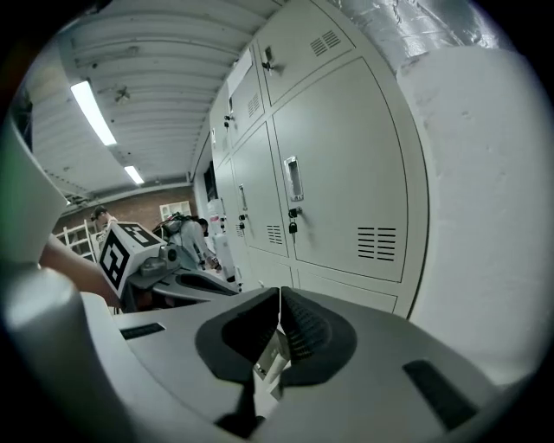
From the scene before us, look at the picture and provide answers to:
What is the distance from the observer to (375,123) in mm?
157

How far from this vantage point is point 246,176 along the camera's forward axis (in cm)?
49.4

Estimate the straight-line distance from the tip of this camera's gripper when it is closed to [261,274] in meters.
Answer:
0.52

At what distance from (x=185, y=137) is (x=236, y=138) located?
3.03 m

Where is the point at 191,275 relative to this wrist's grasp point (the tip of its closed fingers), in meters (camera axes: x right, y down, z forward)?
(-0.123, 0.025, 0.060)

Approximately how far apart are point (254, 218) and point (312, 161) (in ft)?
1.07

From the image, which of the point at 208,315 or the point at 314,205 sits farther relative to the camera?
the point at 314,205

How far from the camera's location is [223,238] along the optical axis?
1887 mm

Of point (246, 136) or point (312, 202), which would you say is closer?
point (312, 202)

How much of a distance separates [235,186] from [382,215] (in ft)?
1.87

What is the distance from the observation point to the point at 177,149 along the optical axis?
257.6 cm

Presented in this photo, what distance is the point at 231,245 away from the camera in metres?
0.82

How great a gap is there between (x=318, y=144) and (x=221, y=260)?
1969 mm

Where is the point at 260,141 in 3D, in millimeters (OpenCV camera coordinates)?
(-58, -265, 382)

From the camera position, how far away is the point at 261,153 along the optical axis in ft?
1.29

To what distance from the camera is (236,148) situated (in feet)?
1.67

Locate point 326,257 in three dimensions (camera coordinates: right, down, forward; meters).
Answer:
(0.115, 0.082, 0.298)

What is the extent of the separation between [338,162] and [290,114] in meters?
0.19

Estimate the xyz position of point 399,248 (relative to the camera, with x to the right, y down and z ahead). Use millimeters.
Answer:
(207, 44, 176)

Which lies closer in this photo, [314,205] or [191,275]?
[191,275]

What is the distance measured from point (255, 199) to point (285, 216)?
0.526 ft

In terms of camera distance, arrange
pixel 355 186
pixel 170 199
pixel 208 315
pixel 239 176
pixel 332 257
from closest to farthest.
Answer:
pixel 208 315
pixel 355 186
pixel 332 257
pixel 239 176
pixel 170 199

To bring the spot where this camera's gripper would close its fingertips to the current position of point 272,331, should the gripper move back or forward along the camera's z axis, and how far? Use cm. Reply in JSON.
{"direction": "back", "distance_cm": 2.1}

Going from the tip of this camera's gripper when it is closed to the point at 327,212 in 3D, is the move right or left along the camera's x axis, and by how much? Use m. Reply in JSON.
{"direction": "right", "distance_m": 0.112}

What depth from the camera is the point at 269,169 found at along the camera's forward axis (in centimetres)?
38.2

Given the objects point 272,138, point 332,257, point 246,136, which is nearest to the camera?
point 332,257

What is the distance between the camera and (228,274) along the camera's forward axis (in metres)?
1.83
